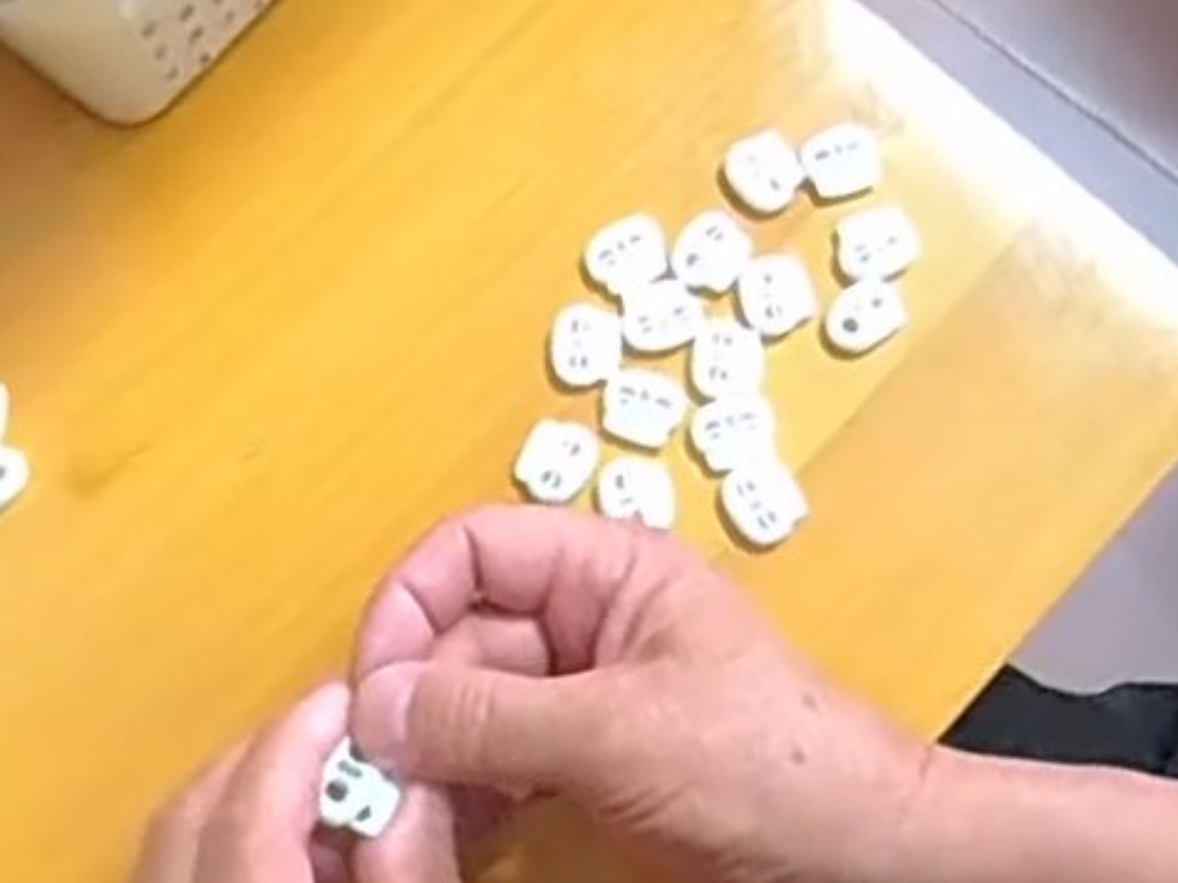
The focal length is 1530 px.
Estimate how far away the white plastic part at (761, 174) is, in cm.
44.4
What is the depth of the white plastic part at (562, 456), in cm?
42.0
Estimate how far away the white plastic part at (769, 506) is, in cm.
41.7
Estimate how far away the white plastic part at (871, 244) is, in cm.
43.7
